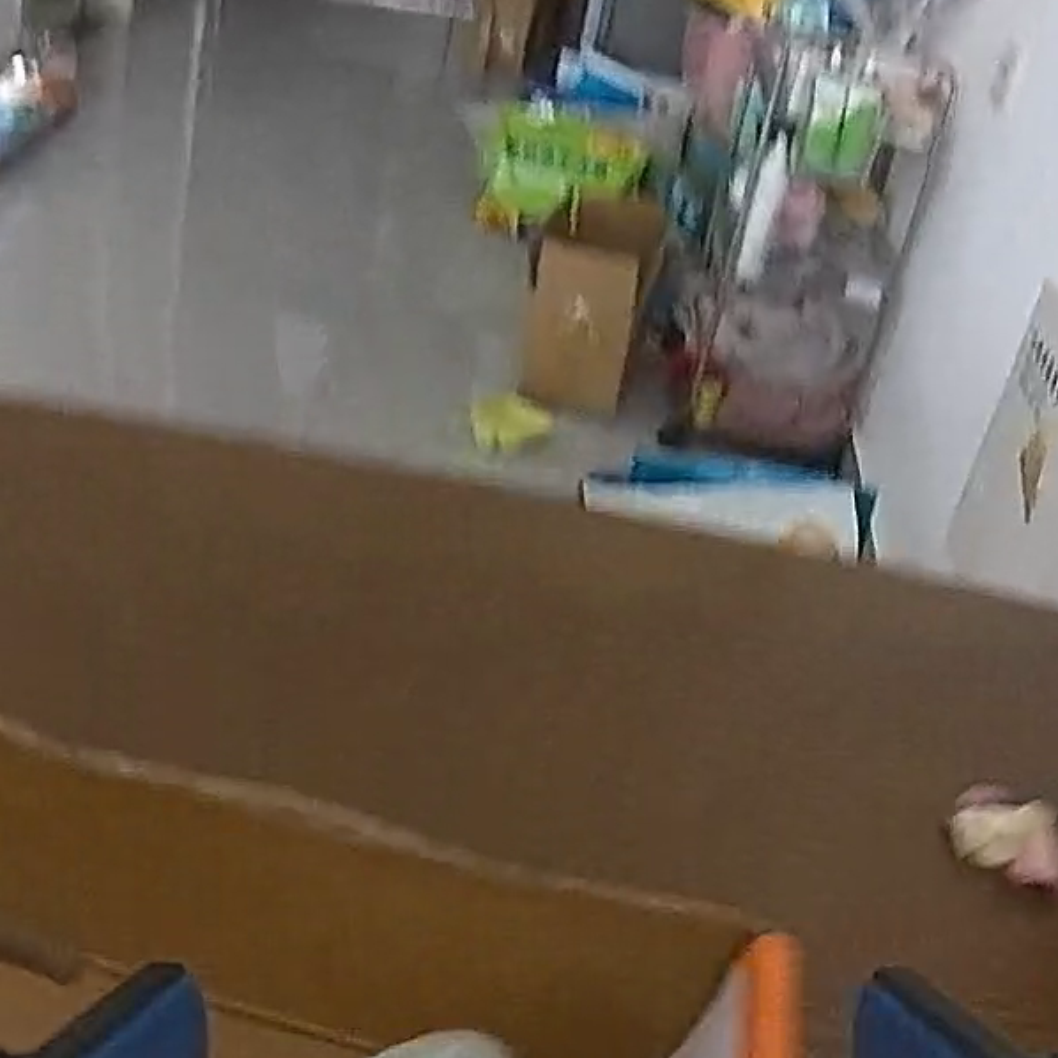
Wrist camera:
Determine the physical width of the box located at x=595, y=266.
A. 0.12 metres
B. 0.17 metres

B.

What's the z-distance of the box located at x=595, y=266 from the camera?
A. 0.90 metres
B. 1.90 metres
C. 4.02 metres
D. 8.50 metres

B.

